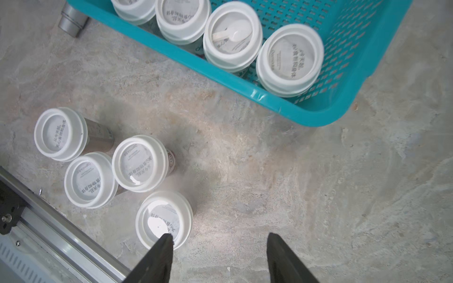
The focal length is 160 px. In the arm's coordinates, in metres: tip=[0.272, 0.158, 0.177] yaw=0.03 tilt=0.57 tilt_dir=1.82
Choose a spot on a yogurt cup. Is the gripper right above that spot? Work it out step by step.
Yogurt cup: pixel (290, 59)
Going straight down, the gripper lands at: (235, 191)
Error right in the picture ~ 0.069 m
Error up in the picture ~ 0.156 m
Picture right, in the arm's axes = (cos(yaw), sin(yaw)) = (cos(0.03), sin(0.03)) = (1.000, 0.030)
Picture up, in the arm's axes = (-sin(yaw), cos(yaw)) = (-0.030, 1.000)
Move = error right * picture right + error up * picture up = 0.069 * (1.000, 0.030) + 0.156 * (-0.030, 1.000) = (0.064, 0.158) m
New position = tip + move = (0.272, 0.158) + (0.064, 0.158) = (0.336, 0.316) m
Length of the move = sqrt(0.064**2 + 0.158**2) = 0.170 m
Lined up (within 0.02 m)? 0.170 >= 0.02, so no
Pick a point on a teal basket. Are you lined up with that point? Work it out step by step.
Teal basket: pixel (356, 26)
Going straight down, the gripper lands at: (235, 191)
Error right in the picture ~ 0.141 m
Error up in the picture ~ 0.188 m
Picture right, in the arm's axes = (cos(yaw), sin(yaw)) = (cos(0.03), sin(0.03)) = (1.000, 0.030)
Picture up, in the arm's axes = (-sin(yaw), cos(yaw)) = (-0.030, 1.000)
Move = error right * picture right + error up * picture up = 0.141 * (1.000, 0.030) + 0.188 * (-0.030, 1.000) = (0.135, 0.192) m
New position = tip + move = (0.272, 0.158) + (0.135, 0.192) = (0.407, 0.350) m
Length of the move = sqrt(0.135**2 + 0.192**2) = 0.235 m
Lined up (within 0.02 m)? 0.235 >= 0.02, so no
